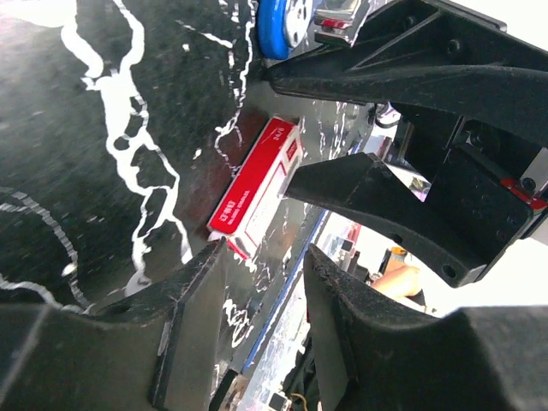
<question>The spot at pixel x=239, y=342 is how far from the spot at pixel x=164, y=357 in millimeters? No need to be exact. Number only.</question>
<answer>243</answer>
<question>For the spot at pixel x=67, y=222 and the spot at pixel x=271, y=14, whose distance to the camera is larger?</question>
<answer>spot at pixel x=271, y=14</answer>
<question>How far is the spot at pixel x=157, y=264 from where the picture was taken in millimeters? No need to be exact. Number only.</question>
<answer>134</answer>
